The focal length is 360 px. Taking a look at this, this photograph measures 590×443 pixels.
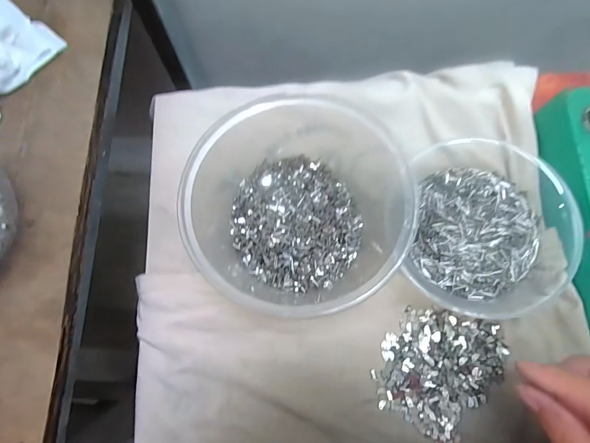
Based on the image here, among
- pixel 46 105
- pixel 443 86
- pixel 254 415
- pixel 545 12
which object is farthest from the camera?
pixel 545 12

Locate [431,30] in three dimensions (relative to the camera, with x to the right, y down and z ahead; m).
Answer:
(0.202, -0.282, 0.547)

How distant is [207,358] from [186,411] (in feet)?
0.129

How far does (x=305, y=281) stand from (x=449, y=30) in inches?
18.68

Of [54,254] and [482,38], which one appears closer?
[54,254]

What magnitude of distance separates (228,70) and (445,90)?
0.339 m

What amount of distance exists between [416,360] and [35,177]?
306mm

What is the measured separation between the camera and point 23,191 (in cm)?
26.3

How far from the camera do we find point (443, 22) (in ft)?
1.769

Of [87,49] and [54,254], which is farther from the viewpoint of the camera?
[87,49]

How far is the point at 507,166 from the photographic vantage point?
0.957ft

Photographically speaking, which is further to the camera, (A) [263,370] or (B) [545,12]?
(B) [545,12]

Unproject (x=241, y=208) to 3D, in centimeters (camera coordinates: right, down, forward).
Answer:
(-4.1, -0.9, 27.8)

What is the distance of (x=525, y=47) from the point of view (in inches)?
20.69

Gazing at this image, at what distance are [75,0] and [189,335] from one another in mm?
295

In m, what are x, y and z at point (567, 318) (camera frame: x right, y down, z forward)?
(0.187, 0.067, 0.251)

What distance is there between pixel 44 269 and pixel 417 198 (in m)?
0.278

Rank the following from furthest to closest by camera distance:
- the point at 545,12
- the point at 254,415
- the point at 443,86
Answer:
the point at 545,12 → the point at 443,86 → the point at 254,415

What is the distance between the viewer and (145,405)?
262 millimetres

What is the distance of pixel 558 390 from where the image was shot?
0.572 ft

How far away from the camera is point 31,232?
260 millimetres

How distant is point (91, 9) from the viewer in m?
0.302

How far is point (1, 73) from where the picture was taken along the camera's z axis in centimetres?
27.5
